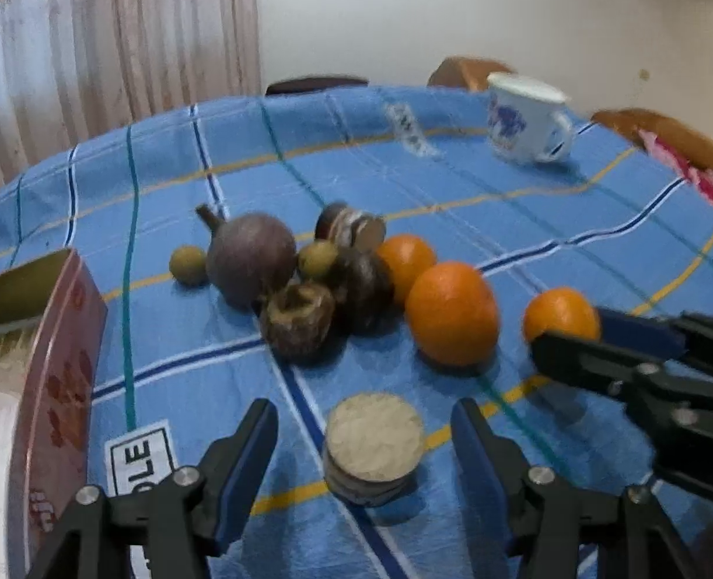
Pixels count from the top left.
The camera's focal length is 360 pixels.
Prompt: Where in the image can you see a purple round fruit? Write 'none' for anything that's not in the picture.
Response: (251,260)

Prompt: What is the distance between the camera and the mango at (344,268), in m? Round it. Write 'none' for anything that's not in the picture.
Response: none

Prompt: Work out how far the point at (611,253) is from the camera's viewpoint. (Unit: m) Round it.
Response: 0.23 metres

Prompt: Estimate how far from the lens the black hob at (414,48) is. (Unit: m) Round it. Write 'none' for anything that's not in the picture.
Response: none

